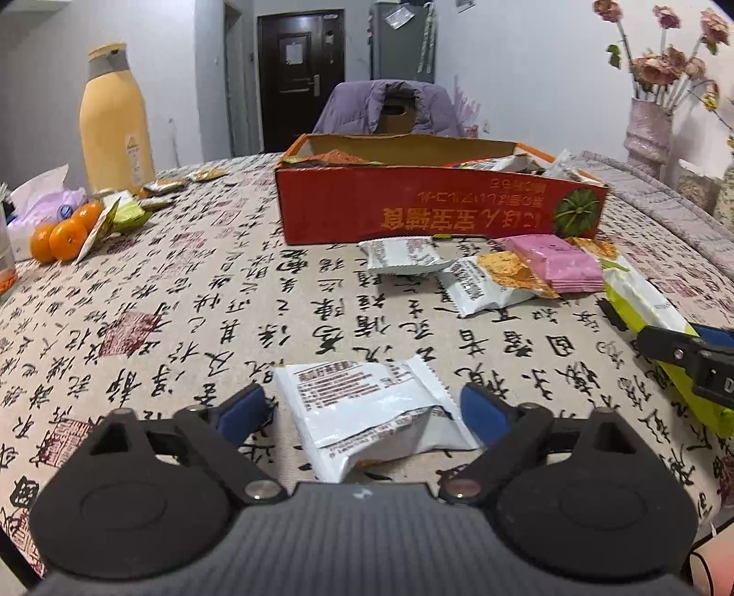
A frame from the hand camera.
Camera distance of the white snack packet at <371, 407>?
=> Roughly 131 millimeters from the viewpoint.
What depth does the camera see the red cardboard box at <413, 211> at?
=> About 281 millimeters.
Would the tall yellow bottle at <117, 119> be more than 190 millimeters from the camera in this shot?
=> Yes
